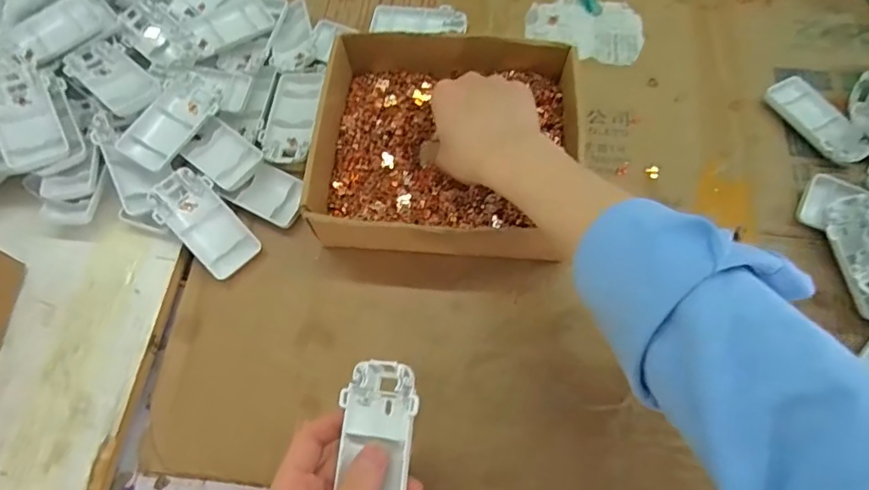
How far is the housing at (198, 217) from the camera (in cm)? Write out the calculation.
Opposite edges: (163, 179), (240, 268)
Actual size: about 10.0 cm
Size in pixels = sqrt((240 - 163)^2 + (268 - 179)^2) = 118 px
Focal length: about 550 px
Distance from the camera = focal length * actual size / size in pixels = 550 * 10.0 / 118 = 46.6 cm
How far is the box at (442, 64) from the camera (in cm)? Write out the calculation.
Opposite edges: (309, 150), (579, 150)
Actual size: about 22.6 cm
Size in pixels = 579 - 309 = 270 px
Distance from the camera = focal length * actual size / size in pixels = 550 * 22.6 / 270 = 46.0 cm
